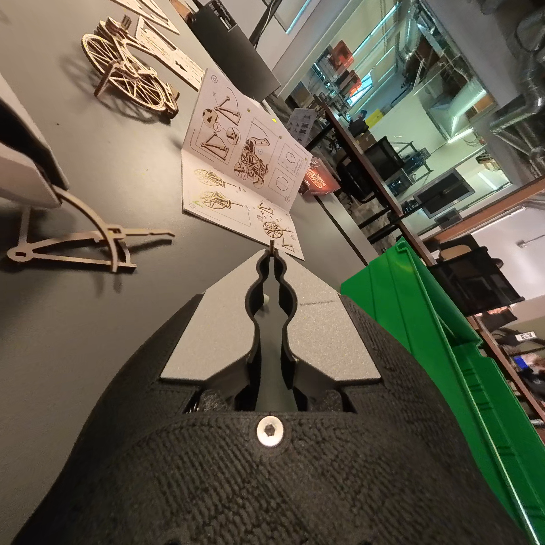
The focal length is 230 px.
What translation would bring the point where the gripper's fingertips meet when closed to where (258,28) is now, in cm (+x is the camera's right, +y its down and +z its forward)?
(-3.8, -66.6, 48.4)

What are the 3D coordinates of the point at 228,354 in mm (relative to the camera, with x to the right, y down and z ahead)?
(-14, 26, 71)

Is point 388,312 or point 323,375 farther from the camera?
point 388,312

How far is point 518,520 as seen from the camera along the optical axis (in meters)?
0.085

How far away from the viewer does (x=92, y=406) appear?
0.312 feet

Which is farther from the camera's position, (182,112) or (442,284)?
(442,284)

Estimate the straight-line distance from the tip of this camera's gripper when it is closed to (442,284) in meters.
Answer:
2.095

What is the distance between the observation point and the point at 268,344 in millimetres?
181

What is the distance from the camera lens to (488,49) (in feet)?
10.907

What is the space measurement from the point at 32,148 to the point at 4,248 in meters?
0.046

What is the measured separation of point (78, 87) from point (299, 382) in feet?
0.855

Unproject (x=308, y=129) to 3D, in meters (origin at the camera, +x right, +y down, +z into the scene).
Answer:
(0.338, -1.354, 2.171)

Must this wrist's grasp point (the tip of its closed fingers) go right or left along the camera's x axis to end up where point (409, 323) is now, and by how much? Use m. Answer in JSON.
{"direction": "right", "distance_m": 0.113}

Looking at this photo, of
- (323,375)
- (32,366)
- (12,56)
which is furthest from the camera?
(12,56)

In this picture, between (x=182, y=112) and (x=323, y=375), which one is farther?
(x=182, y=112)

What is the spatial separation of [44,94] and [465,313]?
230.4 centimetres

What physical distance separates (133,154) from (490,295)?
2.179m

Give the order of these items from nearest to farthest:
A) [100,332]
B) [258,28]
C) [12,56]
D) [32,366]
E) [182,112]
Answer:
[32,366] < [100,332] < [12,56] < [182,112] < [258,28]

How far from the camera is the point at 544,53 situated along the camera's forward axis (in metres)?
2.816

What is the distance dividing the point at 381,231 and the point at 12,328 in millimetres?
2236

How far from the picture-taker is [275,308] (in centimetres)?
21.0

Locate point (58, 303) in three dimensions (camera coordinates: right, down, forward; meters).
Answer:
(-0.098, 0.014, 0.104)

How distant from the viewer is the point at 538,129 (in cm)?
378.4

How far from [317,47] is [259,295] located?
230.26 inches

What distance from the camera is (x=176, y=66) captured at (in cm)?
31.6

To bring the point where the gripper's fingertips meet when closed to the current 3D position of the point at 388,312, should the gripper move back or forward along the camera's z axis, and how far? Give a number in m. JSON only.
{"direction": "forward", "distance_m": 0.065}

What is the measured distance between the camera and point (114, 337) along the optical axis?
4.44 inches
